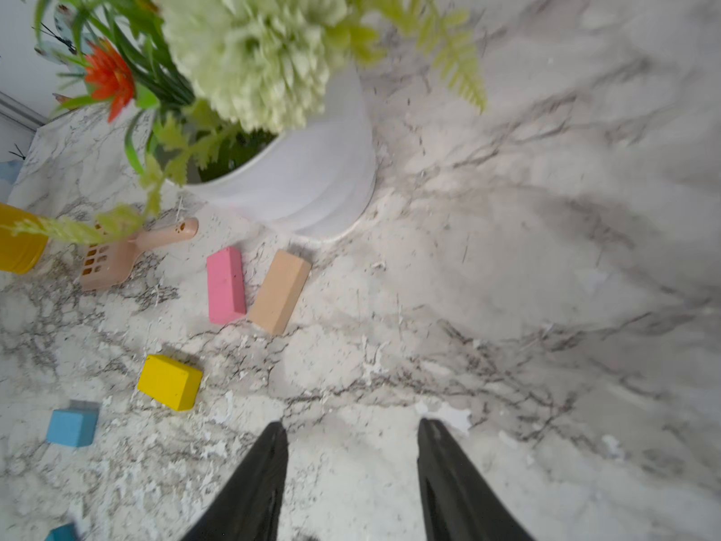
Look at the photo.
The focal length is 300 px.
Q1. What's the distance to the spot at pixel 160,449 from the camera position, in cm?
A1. 25.9 centimeters.

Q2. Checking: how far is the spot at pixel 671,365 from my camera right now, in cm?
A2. 16.0 centimeters.

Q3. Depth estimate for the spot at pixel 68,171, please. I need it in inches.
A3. 18.8 inches.

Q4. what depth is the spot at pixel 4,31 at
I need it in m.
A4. 0.450 meters.

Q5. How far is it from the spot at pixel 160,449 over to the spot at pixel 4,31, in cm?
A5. 66.1 centimeters.

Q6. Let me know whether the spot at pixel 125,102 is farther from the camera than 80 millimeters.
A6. Yes.

